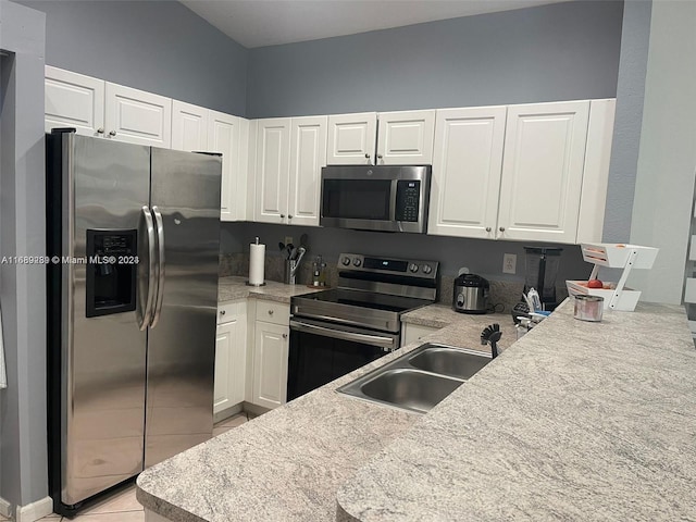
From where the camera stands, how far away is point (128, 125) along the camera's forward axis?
2.87 metres

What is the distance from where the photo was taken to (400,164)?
10.2 feet

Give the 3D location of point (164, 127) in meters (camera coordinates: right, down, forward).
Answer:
(-1.14, -0.83, 3.09)

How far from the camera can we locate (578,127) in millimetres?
2629

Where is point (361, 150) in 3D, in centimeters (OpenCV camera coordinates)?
(9, -72, 326)

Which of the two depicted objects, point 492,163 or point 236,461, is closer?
point 236,461

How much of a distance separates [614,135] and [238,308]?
2434 millimetres

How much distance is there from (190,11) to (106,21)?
72 centimetres

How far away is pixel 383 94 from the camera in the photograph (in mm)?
3572

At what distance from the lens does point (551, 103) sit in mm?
2688

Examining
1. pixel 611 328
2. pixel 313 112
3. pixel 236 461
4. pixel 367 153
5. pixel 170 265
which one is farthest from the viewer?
pixel 313 112

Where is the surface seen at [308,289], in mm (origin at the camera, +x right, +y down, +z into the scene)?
(-293, 212, 3672)

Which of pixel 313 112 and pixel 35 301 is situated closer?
pixel 35 301

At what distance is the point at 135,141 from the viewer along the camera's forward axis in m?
2.92

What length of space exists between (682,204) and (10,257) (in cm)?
307

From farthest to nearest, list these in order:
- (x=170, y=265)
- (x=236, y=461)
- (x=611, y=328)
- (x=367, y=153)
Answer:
(x=367, y=153), (x=170, y=265), (x=611, y=328), (x=236, y=461)

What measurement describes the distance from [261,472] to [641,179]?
2270 mm

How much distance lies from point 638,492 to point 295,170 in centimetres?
318

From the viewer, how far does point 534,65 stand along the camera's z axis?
3.07 meters

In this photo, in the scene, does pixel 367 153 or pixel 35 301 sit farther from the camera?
pixel 367 153

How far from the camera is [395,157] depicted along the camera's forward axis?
124 inches

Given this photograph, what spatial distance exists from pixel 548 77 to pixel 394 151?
40.5 inches

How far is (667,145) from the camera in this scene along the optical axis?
2.38m
